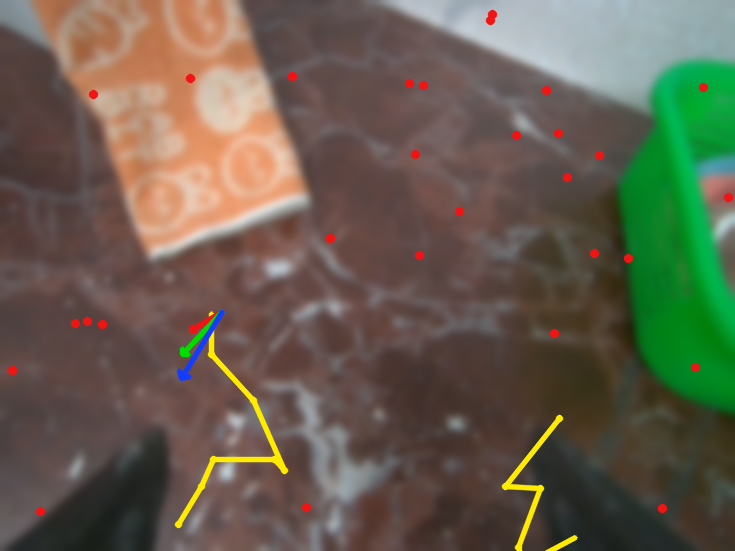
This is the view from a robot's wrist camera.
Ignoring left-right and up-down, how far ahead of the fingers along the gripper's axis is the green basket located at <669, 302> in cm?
12.5 cm.
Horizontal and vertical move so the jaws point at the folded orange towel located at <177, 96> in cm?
12.0 cm left; 5.3 cm up.
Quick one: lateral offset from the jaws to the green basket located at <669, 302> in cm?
21.0 cm right.
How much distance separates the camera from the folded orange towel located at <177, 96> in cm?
26.8 cm.
